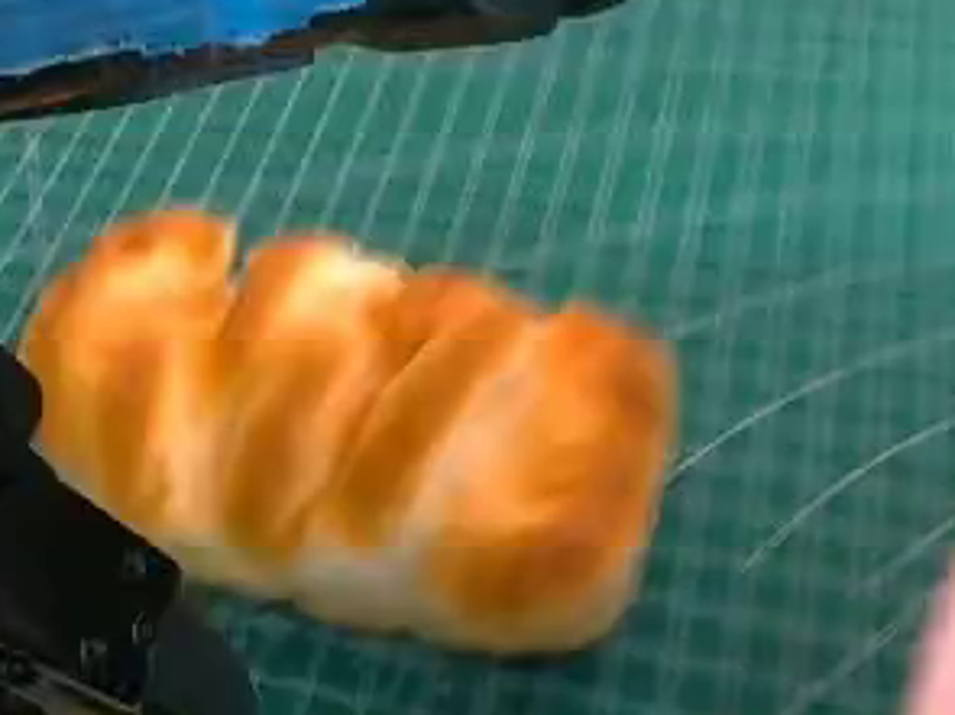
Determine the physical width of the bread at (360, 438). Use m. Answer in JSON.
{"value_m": 0.058}
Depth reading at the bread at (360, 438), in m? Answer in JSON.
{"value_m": 0.192}
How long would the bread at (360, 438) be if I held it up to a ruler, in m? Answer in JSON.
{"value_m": 0.106}
